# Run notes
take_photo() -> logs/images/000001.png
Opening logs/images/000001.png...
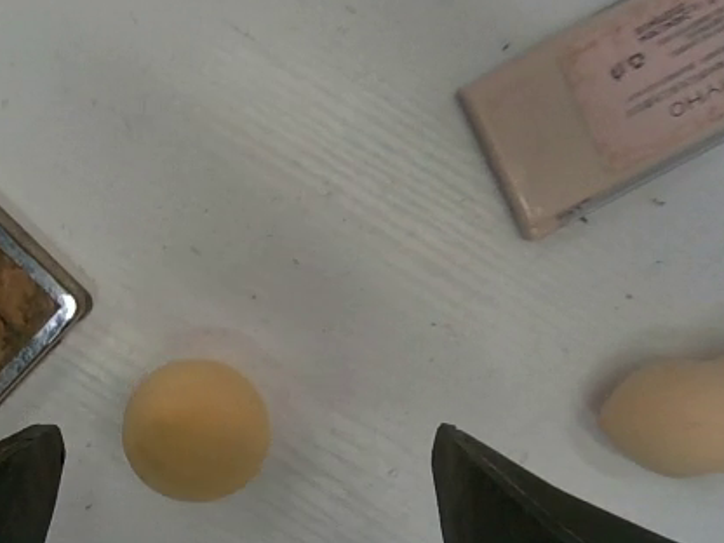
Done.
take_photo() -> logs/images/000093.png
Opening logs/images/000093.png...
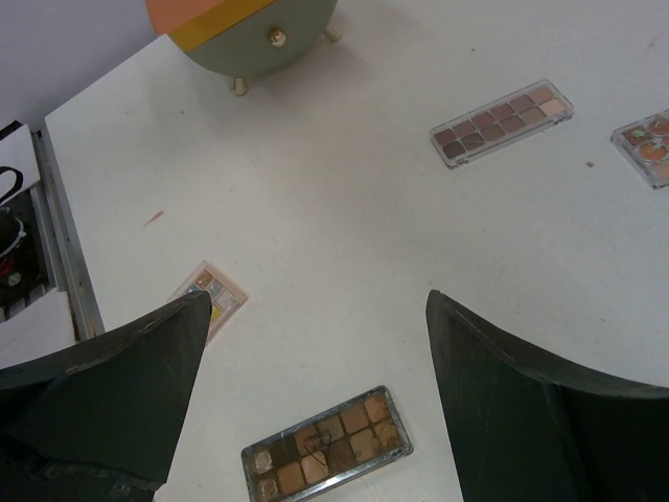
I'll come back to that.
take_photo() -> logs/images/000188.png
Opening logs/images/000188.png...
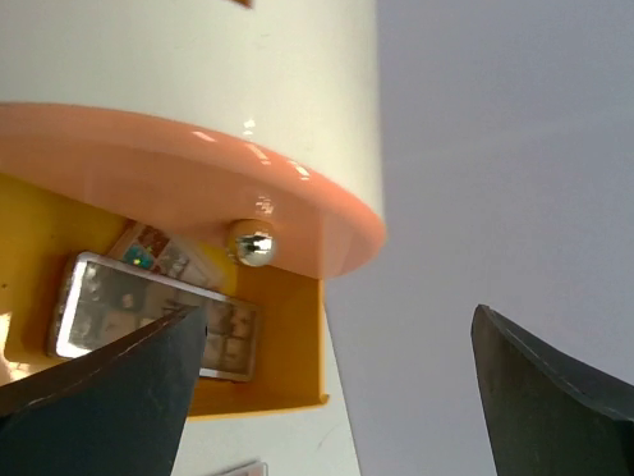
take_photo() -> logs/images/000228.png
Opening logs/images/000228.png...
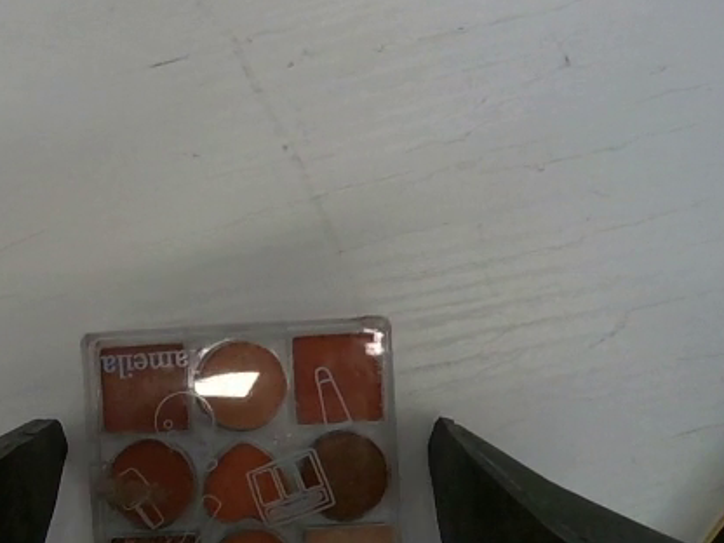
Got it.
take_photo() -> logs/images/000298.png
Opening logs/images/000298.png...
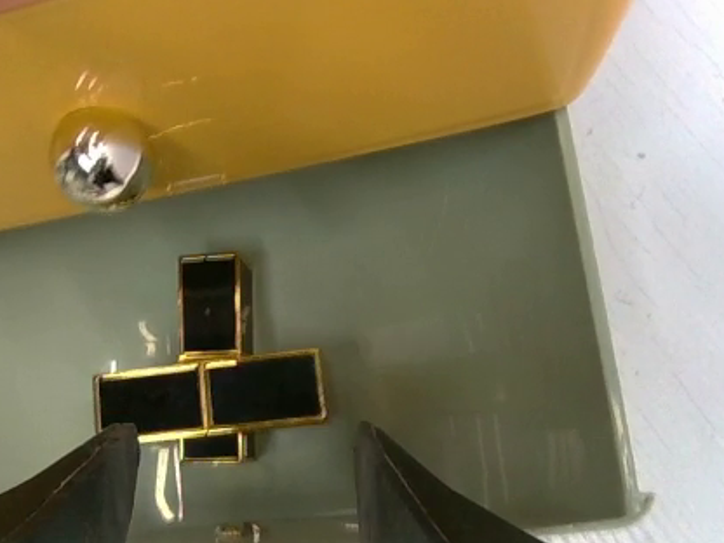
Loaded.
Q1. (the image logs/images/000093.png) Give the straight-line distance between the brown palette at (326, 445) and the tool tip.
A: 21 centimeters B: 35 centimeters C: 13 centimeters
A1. A: 21 centimeters

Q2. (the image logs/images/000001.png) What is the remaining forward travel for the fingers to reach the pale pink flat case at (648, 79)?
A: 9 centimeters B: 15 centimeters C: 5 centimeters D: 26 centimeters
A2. A: 9 centimeters

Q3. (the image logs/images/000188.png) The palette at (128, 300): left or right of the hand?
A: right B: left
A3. B: left

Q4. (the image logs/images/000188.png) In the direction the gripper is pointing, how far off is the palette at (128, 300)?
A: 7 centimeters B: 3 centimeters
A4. A: 7 centimeters

